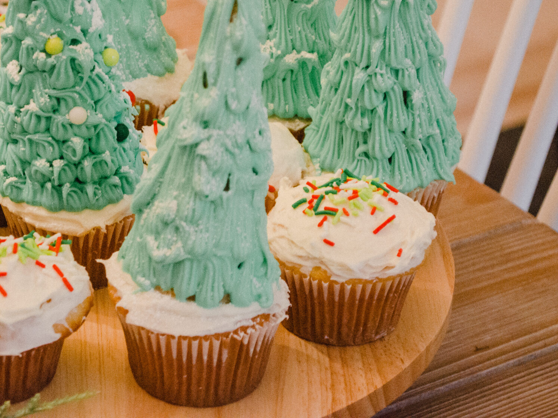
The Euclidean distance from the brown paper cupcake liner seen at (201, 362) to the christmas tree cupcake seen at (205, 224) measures 0.057 m.
